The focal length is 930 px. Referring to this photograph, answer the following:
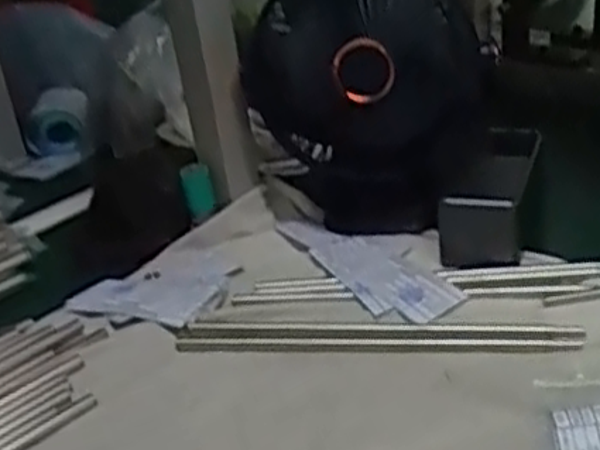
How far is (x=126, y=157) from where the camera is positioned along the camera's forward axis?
86.3 cm

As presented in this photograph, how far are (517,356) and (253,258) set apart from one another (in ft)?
0.70

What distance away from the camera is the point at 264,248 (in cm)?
66.4

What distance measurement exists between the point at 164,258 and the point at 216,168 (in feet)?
0.26

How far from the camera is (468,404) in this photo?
19.01 inches

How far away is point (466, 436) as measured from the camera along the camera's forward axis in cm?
46.4

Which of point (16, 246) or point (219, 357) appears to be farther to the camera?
point (16, 246)

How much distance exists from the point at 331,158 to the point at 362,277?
0.382ft

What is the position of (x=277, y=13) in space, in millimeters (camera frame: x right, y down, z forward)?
(-15, -147, 661)

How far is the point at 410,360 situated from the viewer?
0.52 meters

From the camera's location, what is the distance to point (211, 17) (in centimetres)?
64.0

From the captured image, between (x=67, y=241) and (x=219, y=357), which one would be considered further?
(x=67, y=241)

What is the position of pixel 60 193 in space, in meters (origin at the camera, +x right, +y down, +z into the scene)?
(-0.208, -0.026, 0.833)

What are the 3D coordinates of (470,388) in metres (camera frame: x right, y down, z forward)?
(0.093, 0.089, 0.494)

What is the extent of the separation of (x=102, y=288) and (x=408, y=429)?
0.873ft

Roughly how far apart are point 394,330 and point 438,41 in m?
0.22

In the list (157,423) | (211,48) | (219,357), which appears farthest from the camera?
(211,48)

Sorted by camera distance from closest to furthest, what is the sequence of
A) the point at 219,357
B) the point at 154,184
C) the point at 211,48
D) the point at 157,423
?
1. the point at 157,423
2. the point at 219,357
3. the point at 211,48
4. the point at 154,184

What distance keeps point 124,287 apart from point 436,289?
0.22 meters

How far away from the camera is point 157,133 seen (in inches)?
34.58

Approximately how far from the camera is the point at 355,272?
2.027 feet

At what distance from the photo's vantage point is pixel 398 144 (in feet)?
2.21

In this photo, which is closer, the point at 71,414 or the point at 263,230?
the point at 71,414
